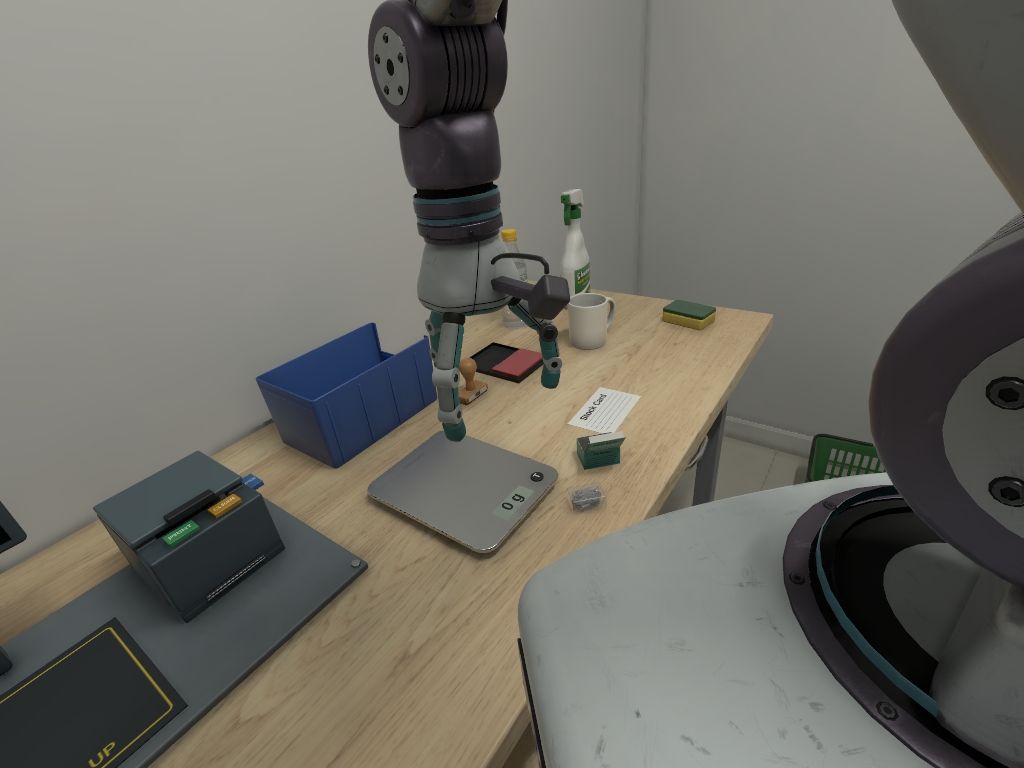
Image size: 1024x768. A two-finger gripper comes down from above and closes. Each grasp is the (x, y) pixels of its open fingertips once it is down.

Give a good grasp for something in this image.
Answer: [[575, 458], [632, 445]]

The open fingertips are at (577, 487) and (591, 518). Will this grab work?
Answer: Yes

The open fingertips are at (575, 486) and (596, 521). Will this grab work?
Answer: Yes

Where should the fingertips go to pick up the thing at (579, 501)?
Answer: [[559, 506], [614, 497]]

